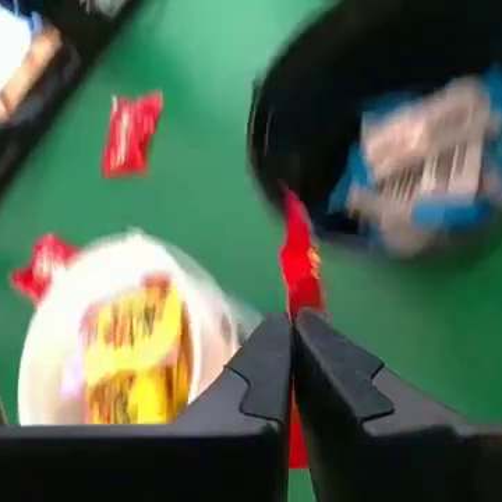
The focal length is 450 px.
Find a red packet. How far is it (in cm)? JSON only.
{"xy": [134, 113], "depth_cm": 47.0}
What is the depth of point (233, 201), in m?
0.383
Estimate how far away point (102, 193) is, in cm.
47.8
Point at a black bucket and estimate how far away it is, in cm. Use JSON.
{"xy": [381, 46], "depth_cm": 25.8}
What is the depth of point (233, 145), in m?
0.398
